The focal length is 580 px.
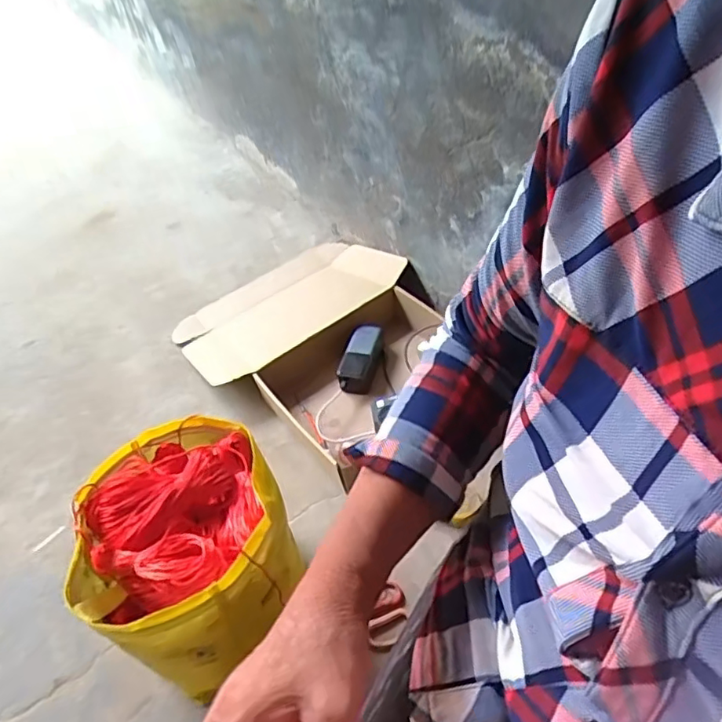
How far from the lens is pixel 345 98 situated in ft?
3.257

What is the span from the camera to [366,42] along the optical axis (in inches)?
34.01

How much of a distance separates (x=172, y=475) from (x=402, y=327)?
0.551 meters

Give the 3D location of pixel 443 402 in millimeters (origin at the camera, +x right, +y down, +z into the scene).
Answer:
(57, 29, 398)

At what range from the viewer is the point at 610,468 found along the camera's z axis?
27.2 cm

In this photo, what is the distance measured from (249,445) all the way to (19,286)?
1.048 meters

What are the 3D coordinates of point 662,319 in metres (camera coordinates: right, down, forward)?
(0.127, -0.017, 0.244)

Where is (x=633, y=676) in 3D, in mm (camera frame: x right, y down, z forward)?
(115, 133, 244)

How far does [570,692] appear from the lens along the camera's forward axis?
293mm

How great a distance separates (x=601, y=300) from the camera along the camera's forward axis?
0.870 feet

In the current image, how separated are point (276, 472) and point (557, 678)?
682 millimetres

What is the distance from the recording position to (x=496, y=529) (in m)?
0.400

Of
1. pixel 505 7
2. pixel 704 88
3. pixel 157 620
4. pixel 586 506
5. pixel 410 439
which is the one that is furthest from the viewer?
pixel 505 7

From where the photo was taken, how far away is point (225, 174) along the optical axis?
4.901 ft

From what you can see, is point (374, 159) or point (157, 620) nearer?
point (157, 620)

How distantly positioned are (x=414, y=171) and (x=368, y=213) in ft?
0.660

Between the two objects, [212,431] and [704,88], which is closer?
[704,88]

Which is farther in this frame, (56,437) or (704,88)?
(56,437)

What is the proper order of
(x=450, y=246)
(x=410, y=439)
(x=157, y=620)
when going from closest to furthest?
1. (x=410, y=439)
2. (x=157, y=620)
3. (x=450, y=246)

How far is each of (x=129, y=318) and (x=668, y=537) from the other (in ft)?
3.886

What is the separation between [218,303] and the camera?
121.0 centimetres

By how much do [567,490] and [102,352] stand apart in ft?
3.645

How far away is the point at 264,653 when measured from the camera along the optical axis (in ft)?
1.036
